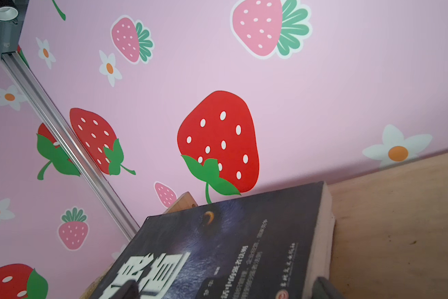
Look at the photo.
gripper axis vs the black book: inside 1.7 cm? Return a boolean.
false
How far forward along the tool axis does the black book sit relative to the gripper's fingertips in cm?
4.8 cm along the approach axis.
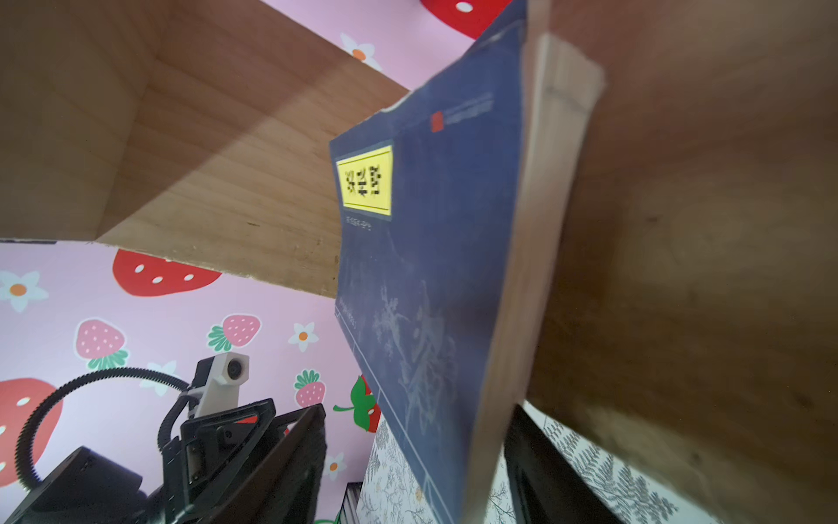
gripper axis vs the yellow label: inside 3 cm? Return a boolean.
false
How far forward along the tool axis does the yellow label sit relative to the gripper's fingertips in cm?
11.5 cm along the approach axis.
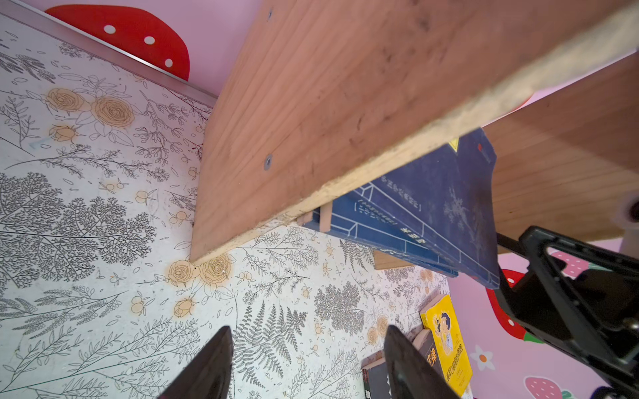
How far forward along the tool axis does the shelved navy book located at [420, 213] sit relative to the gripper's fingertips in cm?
5.0 cm along the approach axis.
